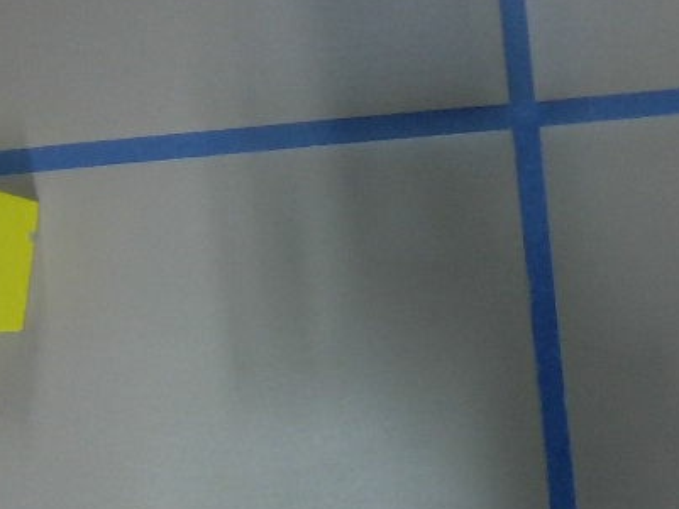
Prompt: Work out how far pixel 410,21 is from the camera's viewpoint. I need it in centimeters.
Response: 31.2 cm

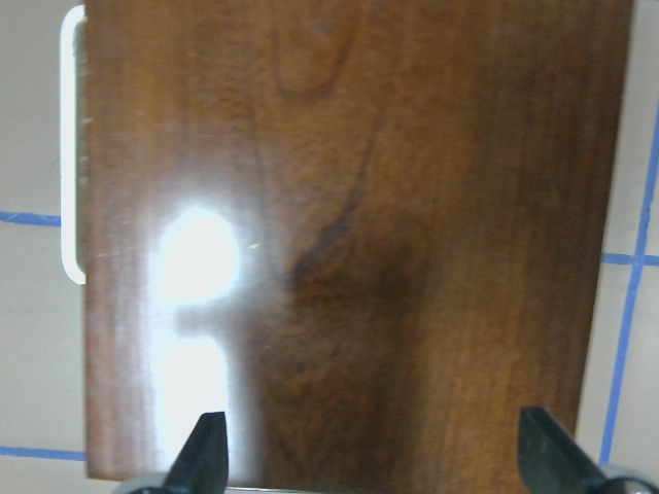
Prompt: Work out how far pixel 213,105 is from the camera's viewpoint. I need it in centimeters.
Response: 22.9 cm

